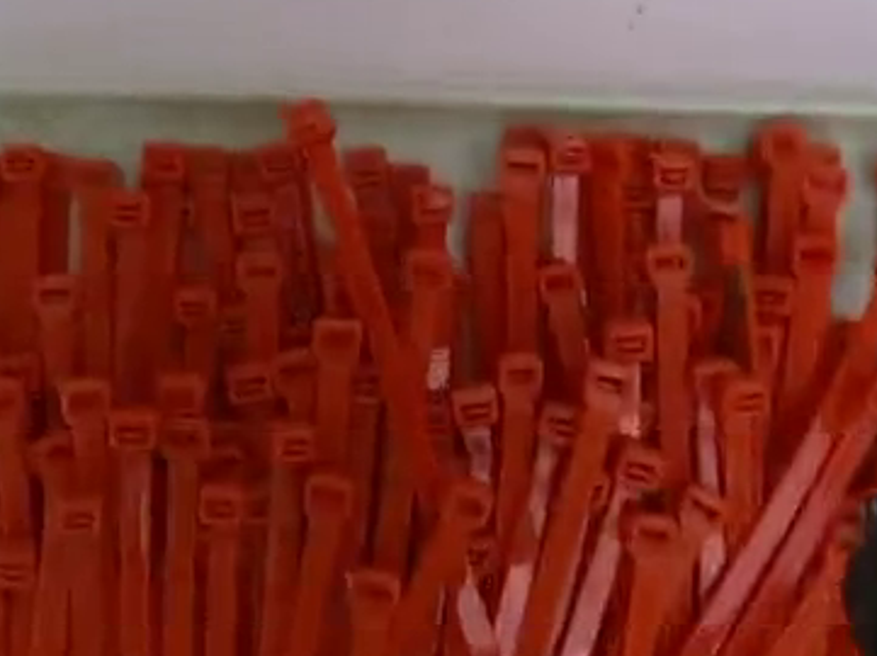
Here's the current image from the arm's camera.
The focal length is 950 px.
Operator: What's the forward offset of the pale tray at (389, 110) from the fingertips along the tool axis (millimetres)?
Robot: Looks like 126 mm.
